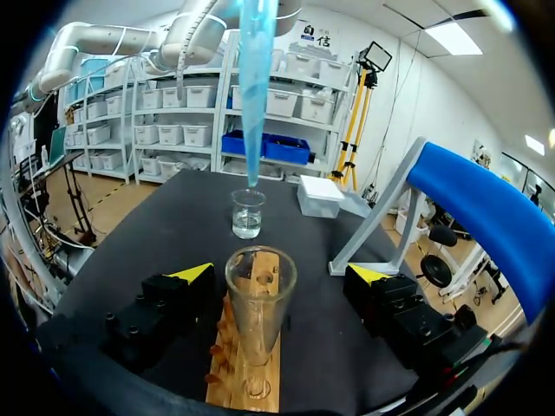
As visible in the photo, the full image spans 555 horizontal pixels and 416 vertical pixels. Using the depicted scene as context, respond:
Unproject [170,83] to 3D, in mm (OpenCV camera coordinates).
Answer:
(-1447, -1554, 1677)

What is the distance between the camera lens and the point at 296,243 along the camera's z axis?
1.233 feet

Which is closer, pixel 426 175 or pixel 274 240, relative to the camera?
pixel 426 175

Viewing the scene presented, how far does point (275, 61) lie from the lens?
1.305 m

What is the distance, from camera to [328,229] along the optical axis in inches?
17.32

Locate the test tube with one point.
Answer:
(261, 321)

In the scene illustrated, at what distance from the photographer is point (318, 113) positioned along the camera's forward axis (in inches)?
58.74

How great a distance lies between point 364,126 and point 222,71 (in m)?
1.791

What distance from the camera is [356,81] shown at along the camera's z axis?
1454mm

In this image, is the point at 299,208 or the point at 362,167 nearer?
the point at 299,208

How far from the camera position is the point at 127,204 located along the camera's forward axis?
4.851ft

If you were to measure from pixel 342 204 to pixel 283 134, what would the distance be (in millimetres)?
1849

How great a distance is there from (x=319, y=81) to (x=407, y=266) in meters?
1.614

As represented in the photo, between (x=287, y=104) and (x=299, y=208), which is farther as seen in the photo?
(x=287, y=104)

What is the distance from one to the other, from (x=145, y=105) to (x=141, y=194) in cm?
106.7

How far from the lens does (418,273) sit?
4.429ft

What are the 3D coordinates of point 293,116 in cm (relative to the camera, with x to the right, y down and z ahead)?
(11.6, -82.9, 162.1)

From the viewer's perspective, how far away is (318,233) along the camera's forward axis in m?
0.418
